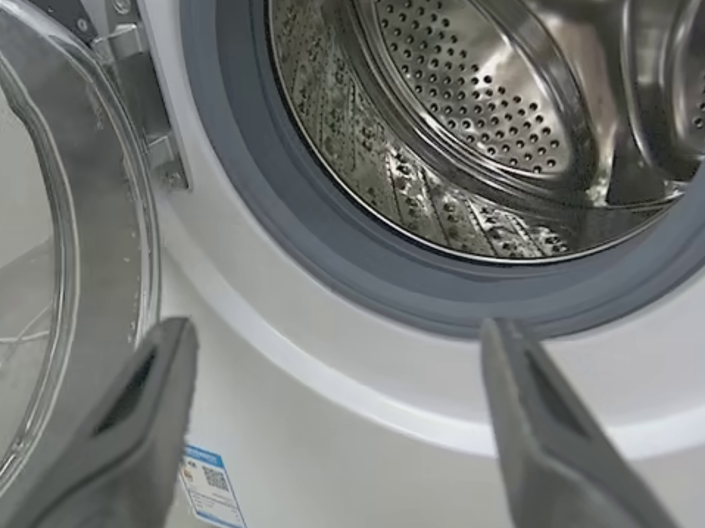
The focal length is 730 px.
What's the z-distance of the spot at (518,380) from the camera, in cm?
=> 9.6 centimeters
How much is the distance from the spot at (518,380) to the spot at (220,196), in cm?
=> 44.4 centimeters
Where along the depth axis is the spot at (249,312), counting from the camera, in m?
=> 0.558 meters
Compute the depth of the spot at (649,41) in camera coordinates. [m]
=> 0.706 meters
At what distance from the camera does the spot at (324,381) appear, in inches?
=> 21.4 inches
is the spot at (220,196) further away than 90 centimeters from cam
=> no
